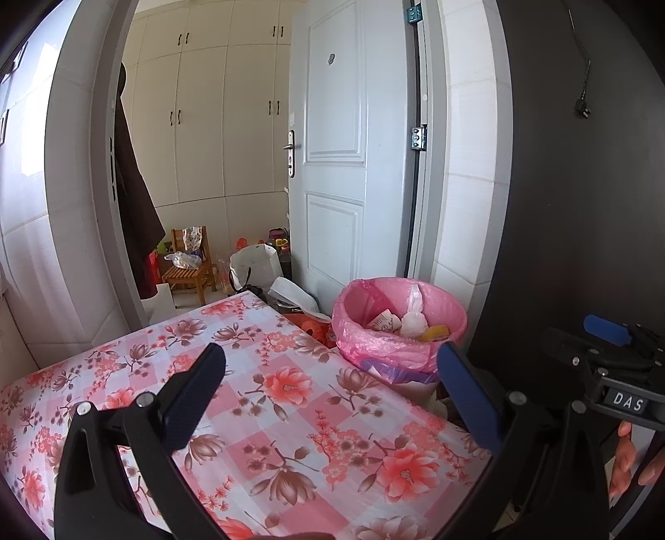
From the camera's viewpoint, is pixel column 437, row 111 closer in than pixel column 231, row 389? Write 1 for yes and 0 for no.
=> 0
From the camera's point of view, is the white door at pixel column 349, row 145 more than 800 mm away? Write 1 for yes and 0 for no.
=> 1
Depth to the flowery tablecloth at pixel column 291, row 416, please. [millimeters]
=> About 310 mm.
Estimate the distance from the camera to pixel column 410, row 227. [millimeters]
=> About 897 mm.
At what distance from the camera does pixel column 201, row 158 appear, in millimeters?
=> About 1763 mm.
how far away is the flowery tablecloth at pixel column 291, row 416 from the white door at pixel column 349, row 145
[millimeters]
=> About 1028 mm.
